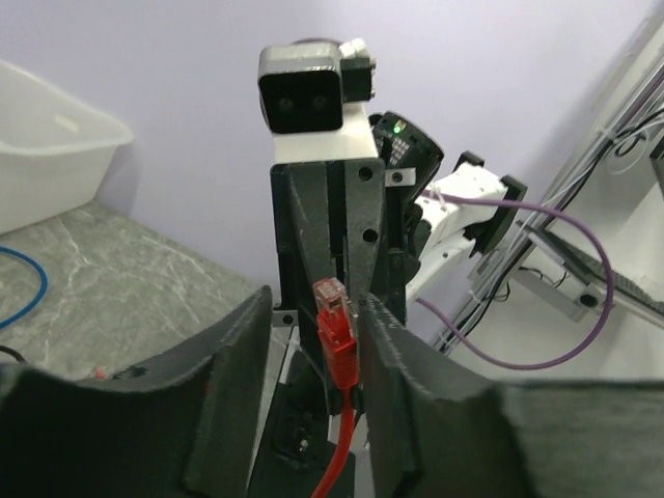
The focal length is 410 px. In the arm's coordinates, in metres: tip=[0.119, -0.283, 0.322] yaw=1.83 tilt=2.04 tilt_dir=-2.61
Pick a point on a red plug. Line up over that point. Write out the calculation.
Red plug: at (334, 324)
Where the gripper would land: (314, 299)
Offset right in the picture: about 0.008 m
Offset up in the picture: about -0.013 m
Picture right, in the arm's axes = (cos(yaw), sin(yaw)) = (cos(1.83), sin(1.83)) = (-0.256, 0.967)
Picture up, in the arm's axes = (-sin(yaw), cos(yaw)) = (-0.967, -0.256)
Move = offset right * picture right + offset up * picture up = 0.008 * (-0.256, 0.967) + (-0.013) * (-0.967, -0.256) = (0.011, 0.011) m
Goal = tip + move = (0.119, -0.283) + (0.011, 0.011) = (0.130, -0.272) m
Distance to move = sqrt(0.011^2 + 0.011^2) = 0.016 m
Lined up before the move (within 0.02 m)? 0.016 < 0.02, so yes
